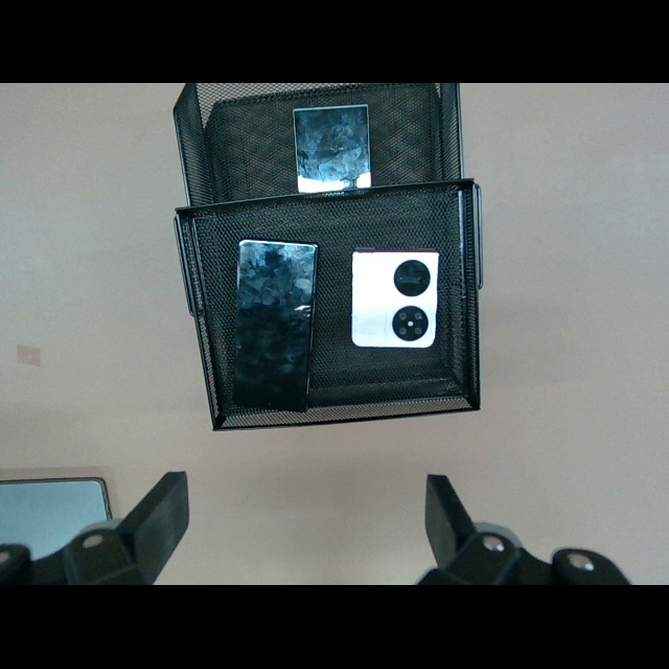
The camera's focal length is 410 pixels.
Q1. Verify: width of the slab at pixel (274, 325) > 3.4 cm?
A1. yes

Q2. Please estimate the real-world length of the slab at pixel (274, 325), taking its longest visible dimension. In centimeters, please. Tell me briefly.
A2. Probably 15.6 cm.

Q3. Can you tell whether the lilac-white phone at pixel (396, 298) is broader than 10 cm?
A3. no

